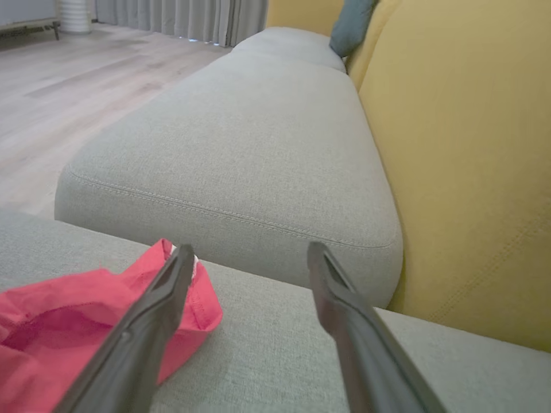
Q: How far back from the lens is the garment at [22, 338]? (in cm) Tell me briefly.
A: Close to 12.6 cm.
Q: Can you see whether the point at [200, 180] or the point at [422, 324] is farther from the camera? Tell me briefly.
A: It would be the point at [200, 180].
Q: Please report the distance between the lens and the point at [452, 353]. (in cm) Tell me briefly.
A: Maybe 25.0 cm.
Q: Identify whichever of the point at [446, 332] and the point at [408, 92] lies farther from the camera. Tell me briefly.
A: The point at [408, 92] is the farther one.
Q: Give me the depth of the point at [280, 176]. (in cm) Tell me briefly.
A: 44.1 cm or so.
